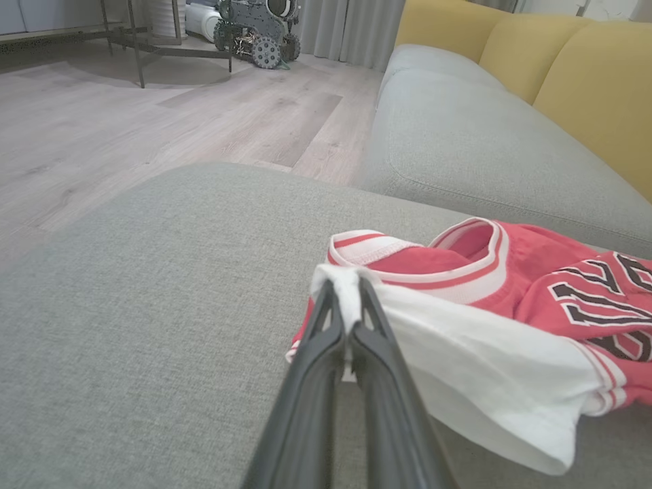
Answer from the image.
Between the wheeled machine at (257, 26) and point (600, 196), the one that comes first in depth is point (600, 196).
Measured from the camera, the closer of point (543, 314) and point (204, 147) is point (543, 314).
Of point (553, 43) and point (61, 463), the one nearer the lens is point (61, 463).
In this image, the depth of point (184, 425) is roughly 15.3 centimeters.
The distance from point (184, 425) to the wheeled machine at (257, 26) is 292.7 centimeters.
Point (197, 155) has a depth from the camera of 119.4 centimeters.
